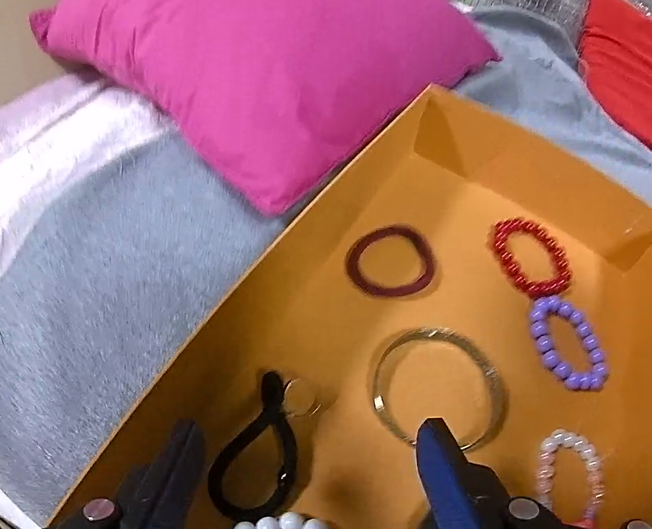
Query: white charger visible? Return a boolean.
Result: false
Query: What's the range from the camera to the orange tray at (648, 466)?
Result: ~14.0 cm
